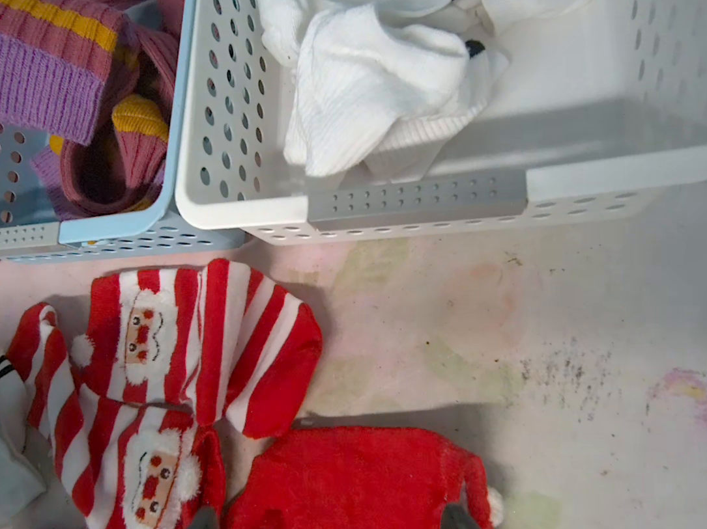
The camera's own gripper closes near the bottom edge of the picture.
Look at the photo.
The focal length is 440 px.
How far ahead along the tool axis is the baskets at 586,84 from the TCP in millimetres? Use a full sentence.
The baskets at 586,84 lie ahead of the gripper tips, along the gripper axis, by 186 millimeters.
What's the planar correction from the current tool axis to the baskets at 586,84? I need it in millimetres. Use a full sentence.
To line the gripper up with the baskets at 586,84 in its own frame, it should move 139 millimeters right and 68 millimeters up.
